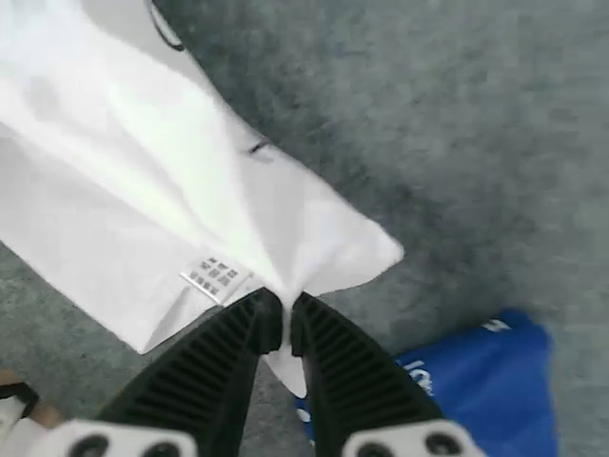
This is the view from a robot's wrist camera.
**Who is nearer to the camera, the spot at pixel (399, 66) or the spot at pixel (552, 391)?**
The spot at pixel (399, 66)

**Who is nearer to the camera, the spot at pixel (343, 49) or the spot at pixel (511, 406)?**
The spot at pixel (343, 49)

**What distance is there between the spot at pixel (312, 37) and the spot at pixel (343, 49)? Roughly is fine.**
About 2 cm

